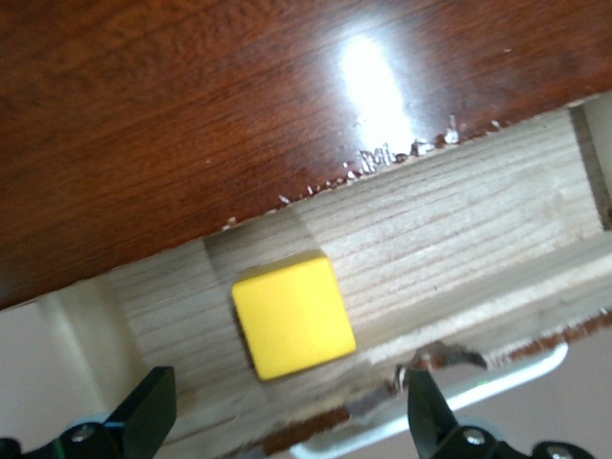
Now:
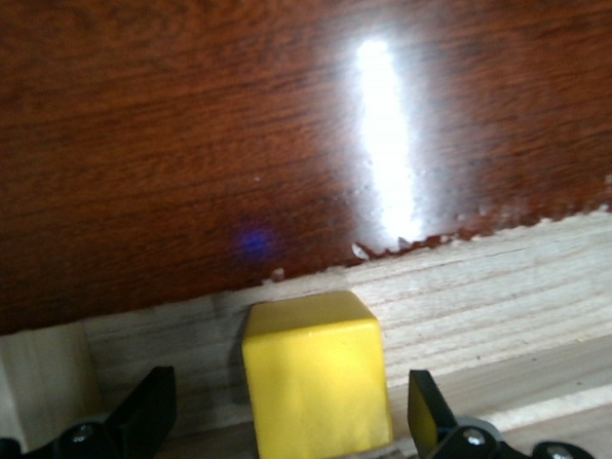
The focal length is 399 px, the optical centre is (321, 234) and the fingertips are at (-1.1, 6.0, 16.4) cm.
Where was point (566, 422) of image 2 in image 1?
[497, 320]
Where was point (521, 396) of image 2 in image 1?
[462, 306]
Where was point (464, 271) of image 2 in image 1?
[410, 219]
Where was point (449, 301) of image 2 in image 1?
[402, 245]
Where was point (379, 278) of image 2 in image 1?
[341, 235]
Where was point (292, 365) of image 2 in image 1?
[269, 299]
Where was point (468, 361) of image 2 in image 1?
[428, 292]
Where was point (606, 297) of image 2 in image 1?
[536, 222]
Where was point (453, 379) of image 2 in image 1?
[415, 308]
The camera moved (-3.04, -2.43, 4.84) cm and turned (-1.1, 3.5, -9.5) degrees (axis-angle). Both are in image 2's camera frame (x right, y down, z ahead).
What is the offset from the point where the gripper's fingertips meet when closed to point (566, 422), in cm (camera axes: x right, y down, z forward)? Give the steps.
In image 1: (497, 320)
Lens distortion: small
With the camera's turn undone = (497, 320) rotated by (1.1, -3.5, 9.5) degrees = (453, 335)
Parallax in x = 453 - 566 = -113 px
Pixels from centre = 453 - 321 = 132 px
Depth = (focal length * move right - pixels from centre * move ahead) / parallax = (399 * (-3.04) - 132 * 4.84) / (-113) = (-1212.96 - 638.88) / (-113) = -1851.84 / (-113) = 16.4 cm
Right of the camera = (x - centre x) * depth / focal length = (566 - 321) * 16.4 / 399 = 10.1 cm
Down from the camera = (y - centre y) * depth / focal length = (422 - 234) * 16.4 / 399 = 7.7 cm
From the fingertips = (right, down, depth) - fingertips = (10.1, 7.7, 16.4) - (-1.1, 6.0, 16.4) = (11.2, 1.7, 0.0) cm
Between the fingers? no
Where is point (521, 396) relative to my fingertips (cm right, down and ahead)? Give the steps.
In image 1: (462, 306)
Lens distortion: small
With the camera's turn undone = (462, 306) rotated by (1.1, -3.5, 9.5) degrees = (422, 317)
Parallax in x = 422 - 521 = -99 px
Pixels from centre = 422 - 321 = 101 px
Depth = (focal length * move right - pixels from centre * move ahead) / parallax = (399 * (-3.04) - 101 * 4.84) / (-99) = (-1212.96 - 488.84) / (-99) = -1701.8 / (-99) = 17.2 cm
Right of the camera = (x - centre x) * depth / focal length = (521 - 321) * 17.2 / 399 = 8.6 cm
Down from the camera = (y - centre y) * depth / focal length = (396 - 234) * 17.2 / 399 = 7.0 cm
From the fingertips = (right, down, depth) - fingertips = (8.6, 7.0, 17.2) - (-1.1, 6.0, 16.4) = (9.7, 1.0, 0.8) cm
Between the fingers? no
